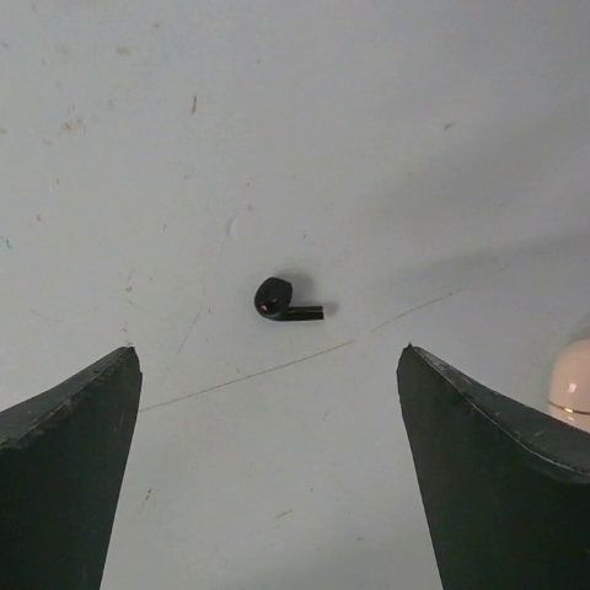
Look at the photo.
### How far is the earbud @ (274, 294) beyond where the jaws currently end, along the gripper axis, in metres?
Approximately 0.063 m.

